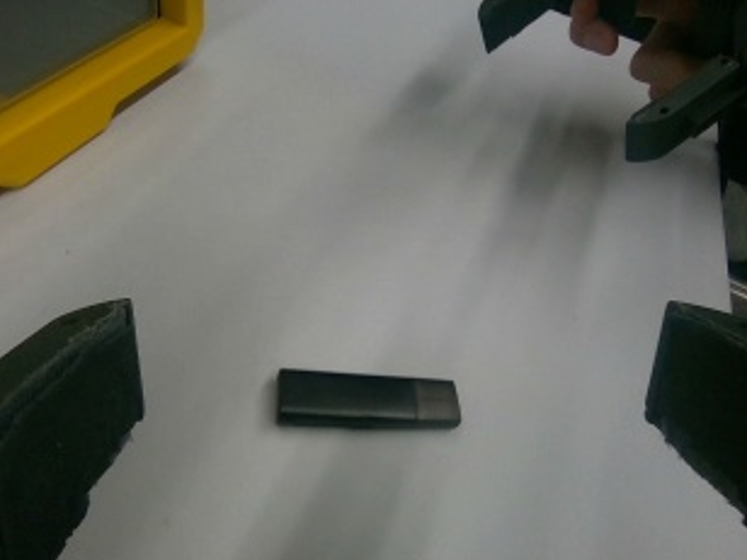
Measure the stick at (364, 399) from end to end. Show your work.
Actual size ~ 5.9 cm
Endpoints: (276, 396), (456, 404)
Size in the image = sqrt((456 - 276)**2 + (404 - 396)**2) = 180 px
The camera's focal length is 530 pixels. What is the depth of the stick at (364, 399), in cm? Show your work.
Depth = focal length * actual size / size in the image = 530 * 5.9 / 180 = 17.4 cm
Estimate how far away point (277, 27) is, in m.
0.325
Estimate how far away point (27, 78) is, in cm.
20.0
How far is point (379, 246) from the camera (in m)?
0.224
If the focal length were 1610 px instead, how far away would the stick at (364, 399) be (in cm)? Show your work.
Depth = focal length * actual size / size in the image = 1610 * 5.9 / 180 = 52.8 cm
